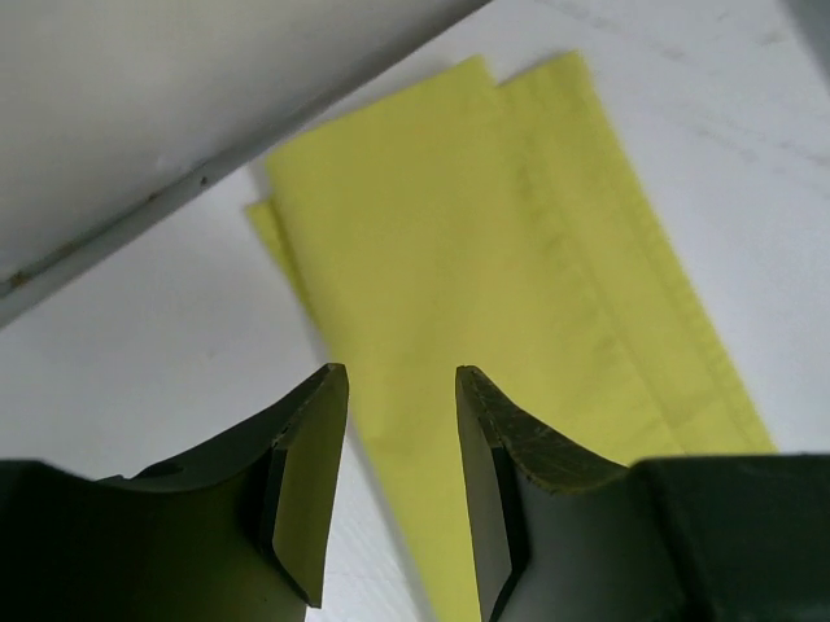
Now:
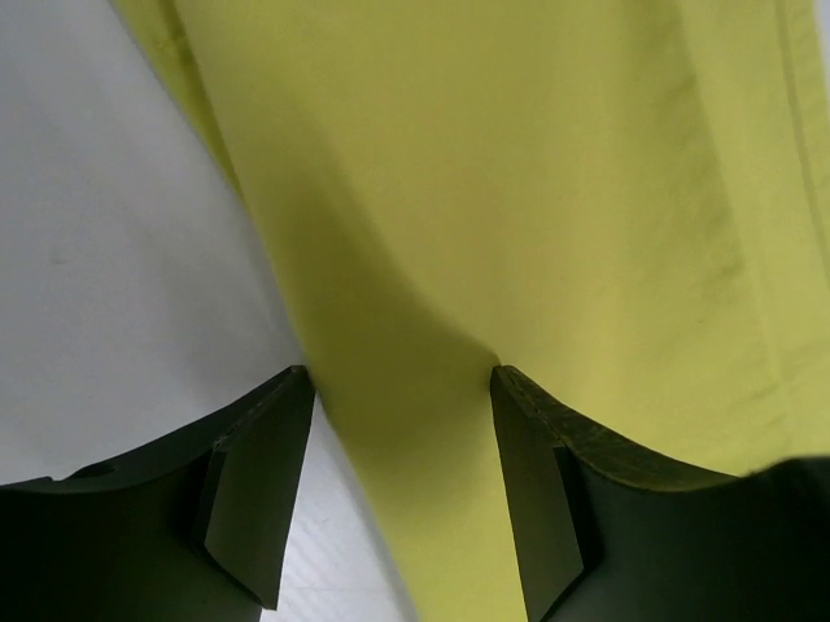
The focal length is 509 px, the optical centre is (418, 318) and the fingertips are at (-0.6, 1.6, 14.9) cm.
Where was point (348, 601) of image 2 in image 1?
[382, 588]
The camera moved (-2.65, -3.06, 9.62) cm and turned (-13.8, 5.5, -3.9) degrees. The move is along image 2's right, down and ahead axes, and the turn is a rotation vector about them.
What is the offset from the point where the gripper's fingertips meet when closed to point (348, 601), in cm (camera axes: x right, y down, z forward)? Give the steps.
Match in image 1: (382, 588)
Lens distortion: small
Without the rotation = (382, 588) rotated by (13.8, -5.5, 3.9) degrees = (325, 444)
Parallax in y = 444 - 601 = -157 px
Pixels from centre = 444 - 318 = 126 px
Depth = (focal length * move down - pixels from centre * move ahead) / parallax = (509 * (-3.06) - 126 * 9.62) / (-157) = (-1557.54 - 1212.12) / (-157) = -2769.66 / (-157) = 17.6 cm
Right of the camera = (x - centre x) * depth / focal length = (348 - 418) * 17.6 / 509 = -2.4 cm
Down from the camera = (y - centre y) * depth / focal length = (601 - 318) * 17.6 / 509 = 9.8 cm
From the fingertips = (right, down, depth) - fingertips = (-2.4, 9.8, 17.6) - (-0.6, 1.6, 14.9) = (-1.8, 8.2, 2.7) cm
Between the fingers? no
